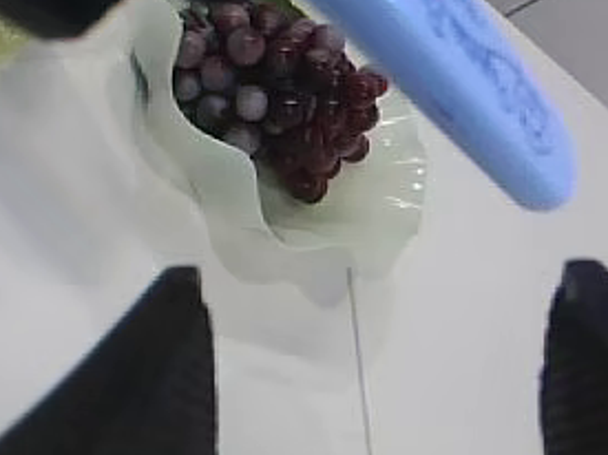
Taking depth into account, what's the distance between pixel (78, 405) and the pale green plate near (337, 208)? approx. 20.9 inches
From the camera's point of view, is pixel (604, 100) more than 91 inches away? nope
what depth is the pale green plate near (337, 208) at approx. 24.4 inches
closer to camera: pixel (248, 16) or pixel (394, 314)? pixel (248, 16)
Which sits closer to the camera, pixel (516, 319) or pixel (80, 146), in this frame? pixel (80, 146)
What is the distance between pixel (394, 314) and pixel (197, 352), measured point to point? approx. 21.9 inches
